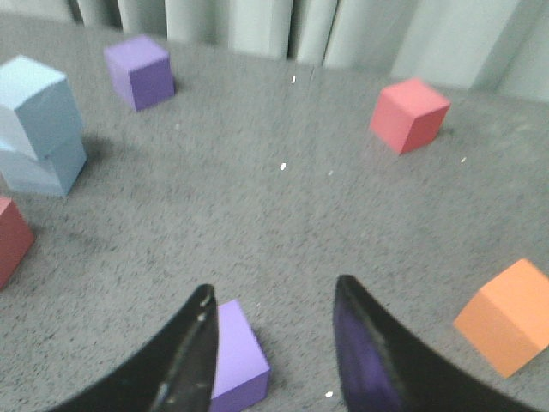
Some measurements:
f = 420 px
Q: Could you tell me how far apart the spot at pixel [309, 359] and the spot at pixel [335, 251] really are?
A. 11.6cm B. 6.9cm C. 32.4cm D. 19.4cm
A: A
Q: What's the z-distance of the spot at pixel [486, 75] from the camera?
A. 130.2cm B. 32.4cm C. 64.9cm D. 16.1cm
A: C
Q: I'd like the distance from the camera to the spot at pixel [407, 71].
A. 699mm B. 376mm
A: A
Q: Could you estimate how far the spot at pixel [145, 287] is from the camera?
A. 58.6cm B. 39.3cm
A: B
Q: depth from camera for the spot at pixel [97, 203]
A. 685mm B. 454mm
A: B
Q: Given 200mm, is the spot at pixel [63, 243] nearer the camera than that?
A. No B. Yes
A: A
